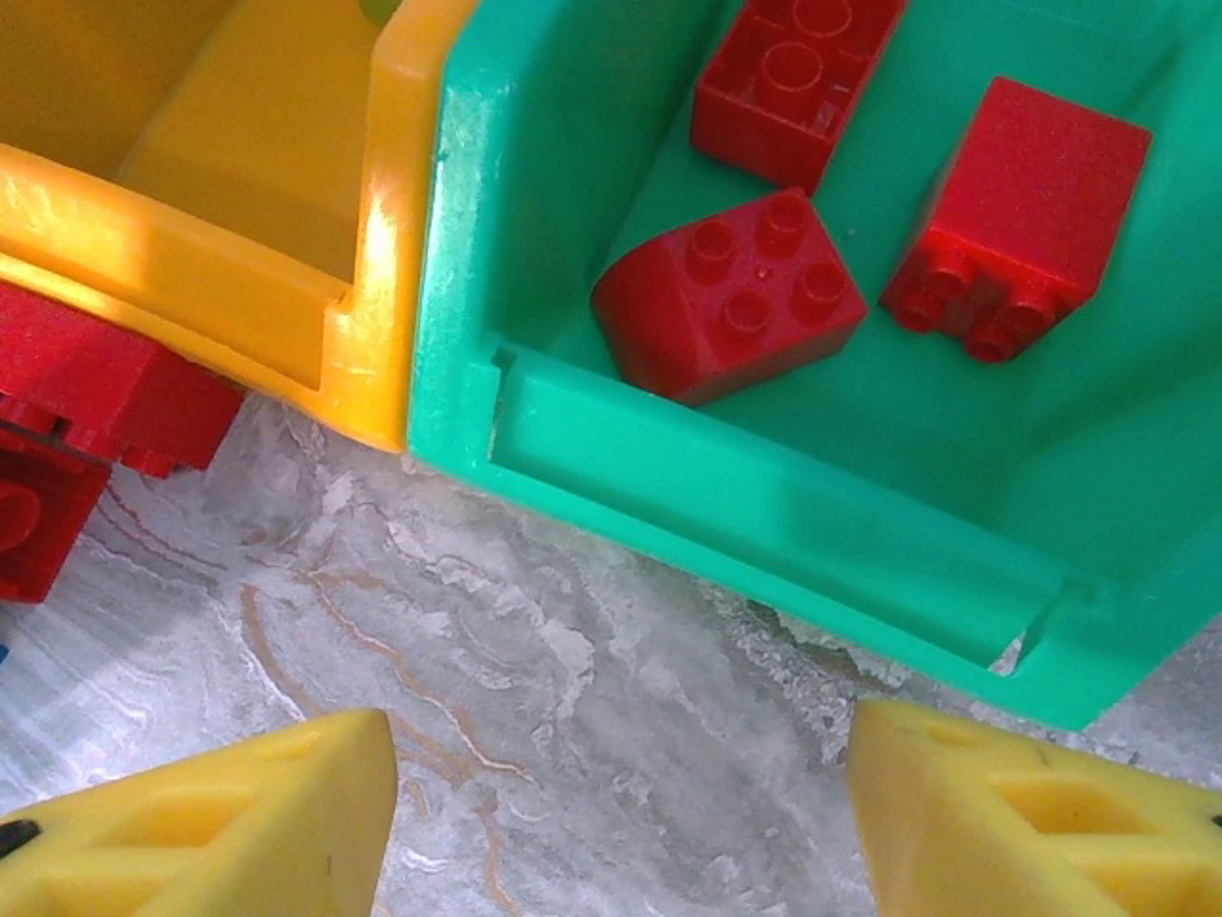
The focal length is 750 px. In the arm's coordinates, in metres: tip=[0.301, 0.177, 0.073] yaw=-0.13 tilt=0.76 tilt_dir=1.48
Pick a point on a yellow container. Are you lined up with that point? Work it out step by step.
Yellow container: pixel (218, 161)
Spot straight below the gripper: (633, 728)
Error right in the picture ≈ -0.097 m
Error up in the picture ≈ 0.133 m
Picture right, in the arm's axes = (cos(yaw), sin(yaw)) = (cos(-0.13), sin(-0.13)) = (0.992, -0.130)
Picture up, in the arm's axes = (-sin(yaw), cos(yaw)) = (0.130, 0.992)
Move = error right × picture right + error up × picture up = -0.097 × (0.992, -0.130) + 0.133 × (0.130, 0.992) = (-0.079, 0.145) m
Target = tip + move = (0.301, 0.177) + (-0.079, 0.145) = (0.222, 0.322) m
Distance to move = √((-0.079)² + 0.145²) = 0.165 m
Lined up (within 0.02 m)? 0.165 ≥ 0.02, so no
